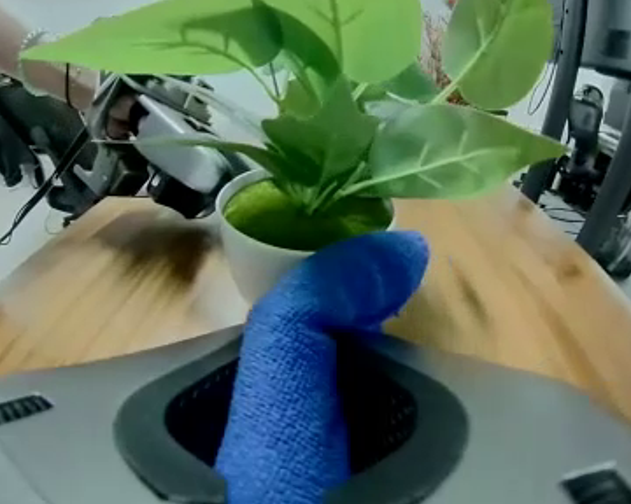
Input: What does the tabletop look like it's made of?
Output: It looks like wood, with a visible grain.
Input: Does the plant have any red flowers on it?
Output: No, only green leaves show on it.
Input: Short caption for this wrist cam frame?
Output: Potted plant on a table, seen from a gripper
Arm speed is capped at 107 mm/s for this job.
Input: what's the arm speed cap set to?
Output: 107 mm/s
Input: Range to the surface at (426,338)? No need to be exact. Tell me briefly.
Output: The distance from the camera to the surface at (426,338) is 17 centimetres.
